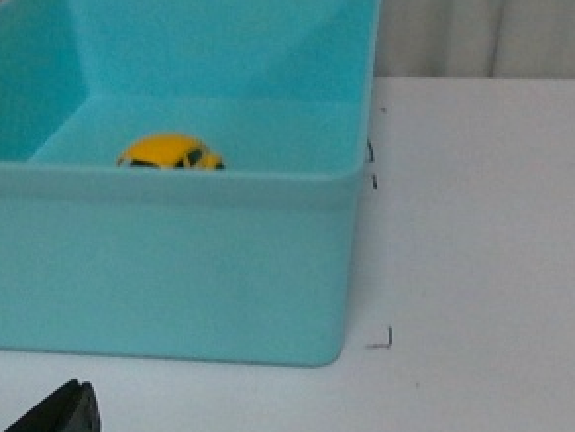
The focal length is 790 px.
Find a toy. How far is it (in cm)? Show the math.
Position in the image: (167, 150)
Edges: (128, 149), (213, 151)
Span in pixels = √((213 - 128)² + (151 - 149)²) = 85 px
Physical span ≈ 5.4 cm
Distance = focal length · physical span / span in pixels = 790 · 5.4 / 85 = 50.2 cm
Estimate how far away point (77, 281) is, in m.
0.34
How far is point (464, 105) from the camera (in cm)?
64.2
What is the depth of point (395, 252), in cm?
45.5
